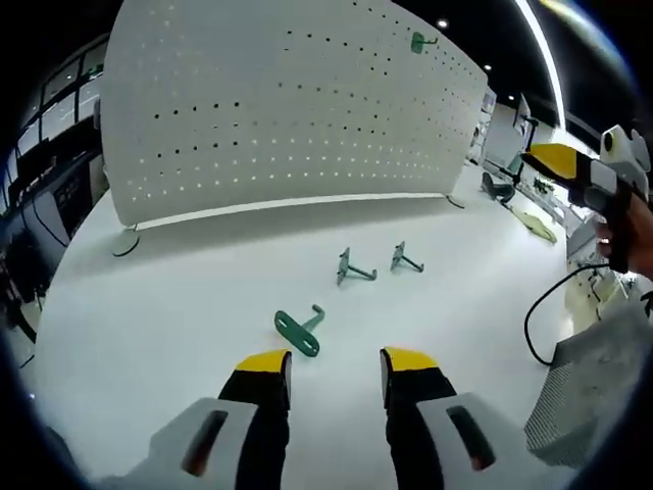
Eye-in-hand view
[request] Find the depth of the loose green hook seen at 299,330. Reply in plain English.
[reply] Its depth is about 15.1 cm.
[request] I'd like to know which is nearer the camera: the white table seen at 153,306 or the point at 344,81. Reply in plain English.
[reply] Looks like the white table seen at 153,306.
[request] Measured from the camera, is the point at 162,293 farther than the white pegboard seen at 286,112?
[reply] No.
[request] Estimate how far the loose green hook seen at 299,330 lies from the white table seen at 153,306 in the physical scene. Reply in plain English.
[reply] They're about 14.7 cm apart.
[request] If I'm looking through this camera, how far away is the point at 394,240? Reply in plain English.
[reply] Somewhere near 29.6 cm.
[request] I need to know if the point at 489,138 is closer than 190 cm to the camera.
[reply] No.
[request] Between the point at 335,244 and the point at 417,365, which is at greater depth? Reply in plain English.
[reply] It's the point at 335,244.
[request] What's the camera depth reading for the point at 318,145? Reply in plain English.
[reply] Around 28.3 cm.
